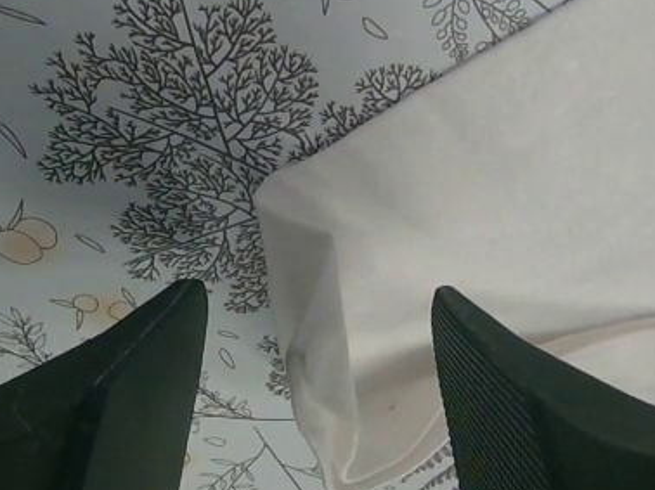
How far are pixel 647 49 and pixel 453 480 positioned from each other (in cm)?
16.7

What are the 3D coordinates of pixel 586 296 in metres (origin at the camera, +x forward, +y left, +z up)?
(0.192, -0.073, -0.014)

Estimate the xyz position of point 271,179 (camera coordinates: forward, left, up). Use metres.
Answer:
(0.151, 0.012, 0.015)

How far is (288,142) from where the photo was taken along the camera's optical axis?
0.479ft

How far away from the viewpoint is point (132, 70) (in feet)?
0.425

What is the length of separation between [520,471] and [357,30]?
0.284 feet

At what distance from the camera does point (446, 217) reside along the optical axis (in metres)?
0.165

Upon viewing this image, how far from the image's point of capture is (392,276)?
0.566 ft

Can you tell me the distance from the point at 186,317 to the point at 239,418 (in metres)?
0.085

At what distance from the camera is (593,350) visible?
204 mm

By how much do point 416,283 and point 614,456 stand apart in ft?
0.389

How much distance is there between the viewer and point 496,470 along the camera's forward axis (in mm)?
93

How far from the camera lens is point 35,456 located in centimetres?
6.4

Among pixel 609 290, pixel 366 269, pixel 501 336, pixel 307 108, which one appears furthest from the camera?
pixel 609 290

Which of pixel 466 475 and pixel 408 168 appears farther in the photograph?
pixel 408 168

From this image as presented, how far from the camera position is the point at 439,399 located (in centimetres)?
18.6

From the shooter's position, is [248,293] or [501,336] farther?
[248,293]

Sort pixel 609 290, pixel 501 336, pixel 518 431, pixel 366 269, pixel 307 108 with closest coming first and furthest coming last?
pixel 518 431
pixel 501 336
pixel 307 108
pixel 366 269
pixel 609 290

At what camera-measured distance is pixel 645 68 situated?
0.145 metres

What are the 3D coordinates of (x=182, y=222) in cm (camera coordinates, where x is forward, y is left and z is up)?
(15.6, 3.3, 0.5)

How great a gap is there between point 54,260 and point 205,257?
0.114 feet

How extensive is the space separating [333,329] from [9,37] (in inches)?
3.44
